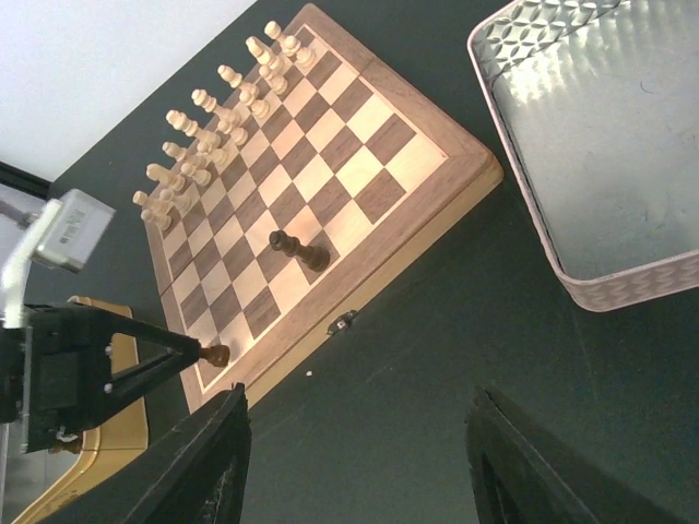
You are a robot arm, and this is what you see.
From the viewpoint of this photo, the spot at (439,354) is 25.4 centimetres away.
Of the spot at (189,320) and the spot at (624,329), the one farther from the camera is the spot at (189,320).
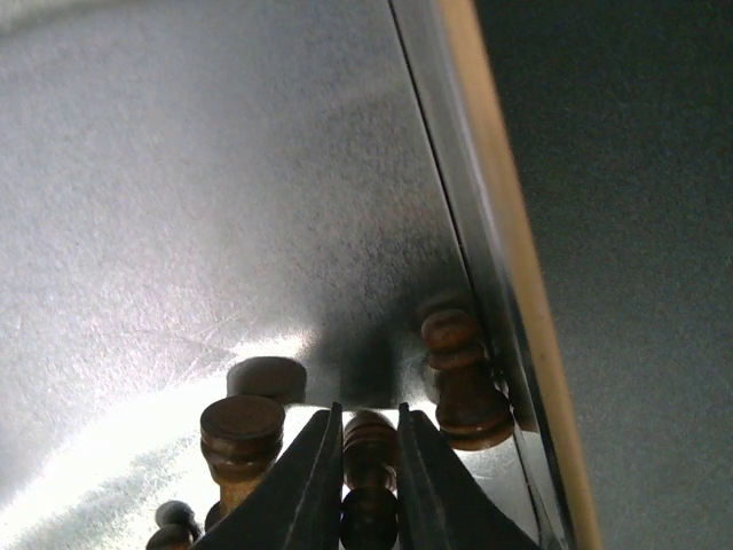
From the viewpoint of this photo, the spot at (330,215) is 9.4 centimetres away.
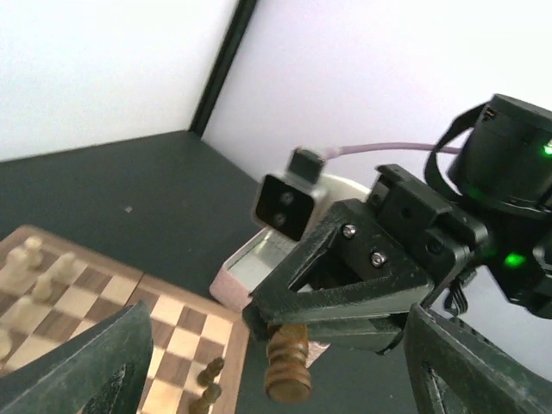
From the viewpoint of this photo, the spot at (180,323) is 37.6 centimetres away.
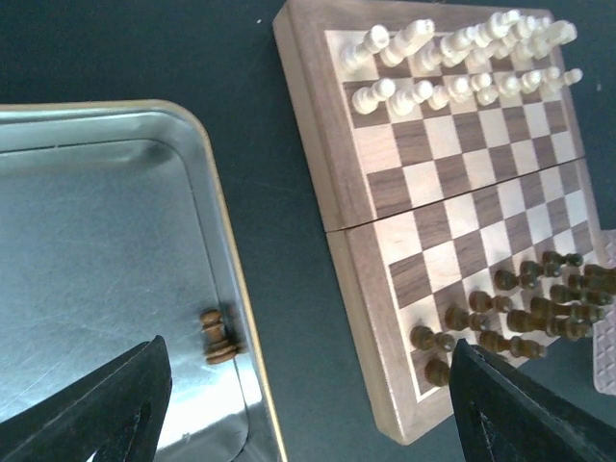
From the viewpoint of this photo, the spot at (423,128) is 26.3 centimetres away.
